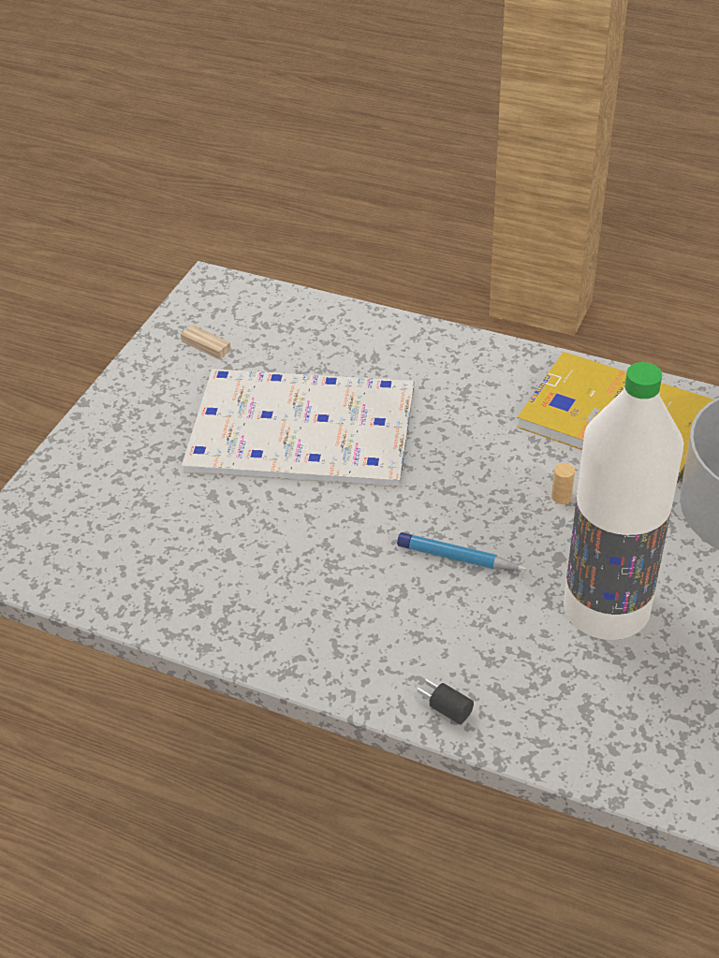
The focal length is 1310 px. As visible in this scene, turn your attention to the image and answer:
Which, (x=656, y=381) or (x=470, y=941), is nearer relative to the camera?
(x=656, y=381)

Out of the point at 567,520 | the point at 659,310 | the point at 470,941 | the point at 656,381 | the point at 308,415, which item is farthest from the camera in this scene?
the point at 659,310

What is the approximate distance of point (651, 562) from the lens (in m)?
1.239

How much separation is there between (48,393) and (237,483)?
1597mm

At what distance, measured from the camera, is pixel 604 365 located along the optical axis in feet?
5.183

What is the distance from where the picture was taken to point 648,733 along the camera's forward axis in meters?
1.231

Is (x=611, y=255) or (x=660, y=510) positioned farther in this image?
(x=611, y=255)

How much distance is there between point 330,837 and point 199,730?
31.7 cm

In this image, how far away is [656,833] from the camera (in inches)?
45.91

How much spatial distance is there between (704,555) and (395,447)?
0.361 meters

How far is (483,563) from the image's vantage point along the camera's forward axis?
4.503ft

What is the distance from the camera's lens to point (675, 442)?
1153 mm

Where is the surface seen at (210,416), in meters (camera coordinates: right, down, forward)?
(-0.176, -0.073, 1.544)

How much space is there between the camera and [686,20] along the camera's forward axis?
4.132 metres

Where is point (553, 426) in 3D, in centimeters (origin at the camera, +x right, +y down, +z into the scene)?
(22.3, -6.1, 150.7)

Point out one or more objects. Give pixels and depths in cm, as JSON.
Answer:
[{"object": "bottle", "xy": [623, 509], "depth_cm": 117.7}, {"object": "plug", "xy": [448, 702], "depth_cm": 123.5}]

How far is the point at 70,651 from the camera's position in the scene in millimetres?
2442

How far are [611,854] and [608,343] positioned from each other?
130.0 centimetres
